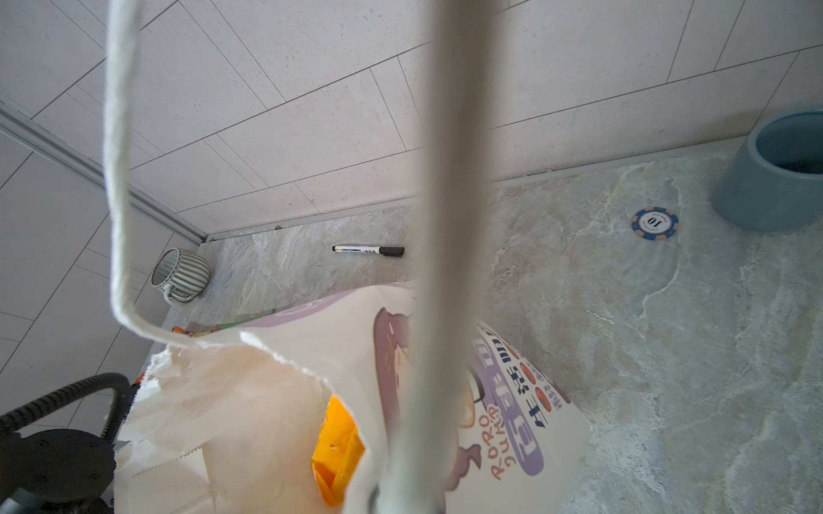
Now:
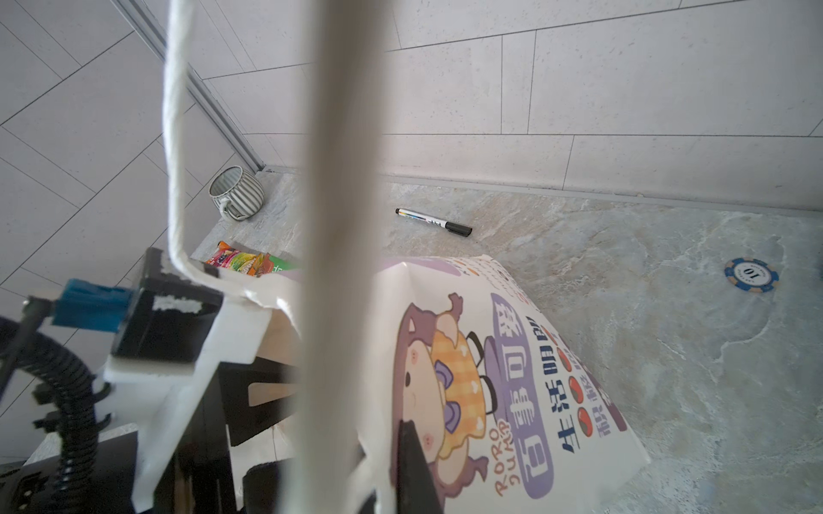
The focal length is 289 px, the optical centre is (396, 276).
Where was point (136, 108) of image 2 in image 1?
[57, 223]
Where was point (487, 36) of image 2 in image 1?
[357, 71]
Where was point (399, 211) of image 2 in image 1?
[335, 248]
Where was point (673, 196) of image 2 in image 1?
[577, 163]
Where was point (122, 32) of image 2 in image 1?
[21, 157]
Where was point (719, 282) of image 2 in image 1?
[629, 238]
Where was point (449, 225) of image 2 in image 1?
[383, 250]
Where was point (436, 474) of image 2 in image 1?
moved
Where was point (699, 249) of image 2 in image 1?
[606, 211]
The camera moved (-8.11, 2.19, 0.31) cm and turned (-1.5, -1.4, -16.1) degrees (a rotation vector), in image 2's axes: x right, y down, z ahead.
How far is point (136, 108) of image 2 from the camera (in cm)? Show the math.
Match in image 1: (57, 223)
Lens distortion: small, but non-square pixels can throw off triangulation
Depth by eye ≈ 57.1 cm
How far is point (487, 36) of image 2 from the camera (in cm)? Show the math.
Match in image 1: (357, 71)
Lens distortion: small, but non-square pixels can throw off triangulation
Depth by eye ≈ 34.9 cm
